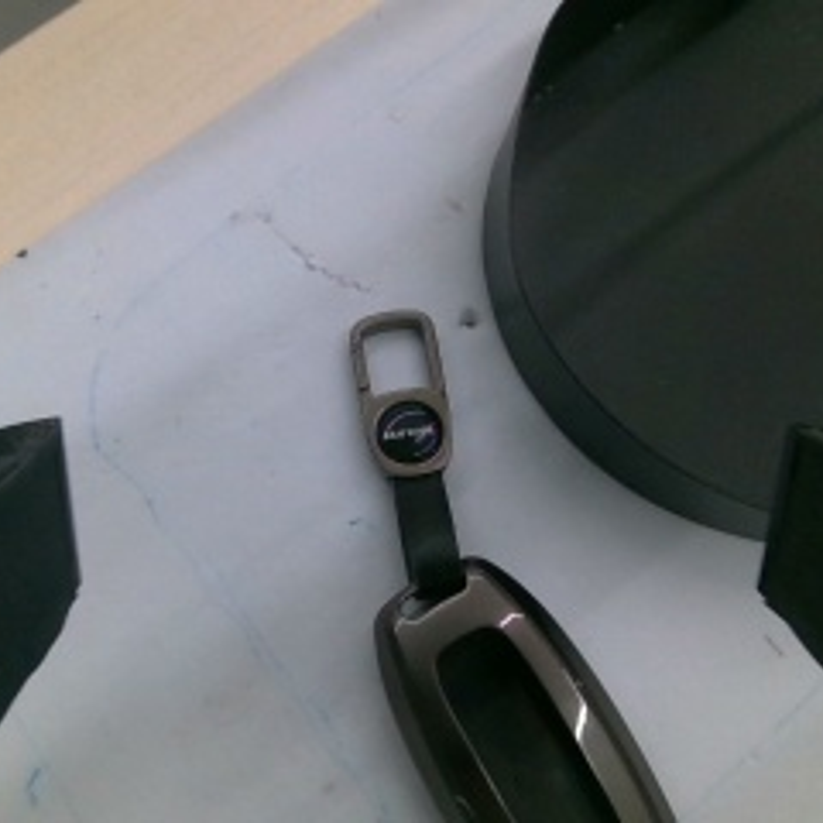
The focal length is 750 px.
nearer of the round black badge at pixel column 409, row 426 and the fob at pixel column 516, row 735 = fob
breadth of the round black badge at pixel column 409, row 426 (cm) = 1.5
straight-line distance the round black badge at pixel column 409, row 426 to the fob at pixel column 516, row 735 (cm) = 7.0
